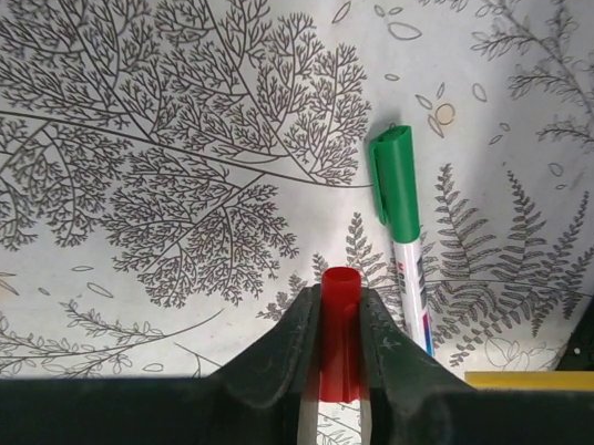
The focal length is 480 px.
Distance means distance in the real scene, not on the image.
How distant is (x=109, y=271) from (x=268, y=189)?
0.059 meters

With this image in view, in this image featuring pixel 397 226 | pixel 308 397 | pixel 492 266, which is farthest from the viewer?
pixel 492 266

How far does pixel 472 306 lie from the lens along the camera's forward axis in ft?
0.676

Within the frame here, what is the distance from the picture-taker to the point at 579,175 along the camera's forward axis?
7.31 inches

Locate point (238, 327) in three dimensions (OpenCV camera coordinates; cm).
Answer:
(-2.2, 4.0, 18.3)

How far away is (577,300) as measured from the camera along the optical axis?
0.220 meters

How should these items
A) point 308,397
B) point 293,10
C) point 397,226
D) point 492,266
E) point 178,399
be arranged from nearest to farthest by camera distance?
point 178,399, point 308,397, point 293,10, point 397,226, point 492,266

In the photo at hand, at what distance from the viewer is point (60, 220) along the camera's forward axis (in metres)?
0.151

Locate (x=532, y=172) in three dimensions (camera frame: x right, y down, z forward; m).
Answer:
(0.093, -0.020, 0.180)

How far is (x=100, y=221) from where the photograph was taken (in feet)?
0.504

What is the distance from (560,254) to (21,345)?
216mm

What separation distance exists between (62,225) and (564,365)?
0.240m

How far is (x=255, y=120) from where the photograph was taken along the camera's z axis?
14.9 centimetres

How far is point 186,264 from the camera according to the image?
167 mm

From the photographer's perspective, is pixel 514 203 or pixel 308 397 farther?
pixel 514 203

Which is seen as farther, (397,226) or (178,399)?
(397,226)

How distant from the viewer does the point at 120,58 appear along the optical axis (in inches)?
5.30

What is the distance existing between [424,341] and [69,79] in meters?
0.155

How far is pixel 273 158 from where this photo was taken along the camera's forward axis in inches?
6.14

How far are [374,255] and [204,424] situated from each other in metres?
0.147

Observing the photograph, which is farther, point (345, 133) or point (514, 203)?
point (514, 203)

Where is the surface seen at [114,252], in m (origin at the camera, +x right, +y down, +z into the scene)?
(-0.058, 0.010, 0.160)
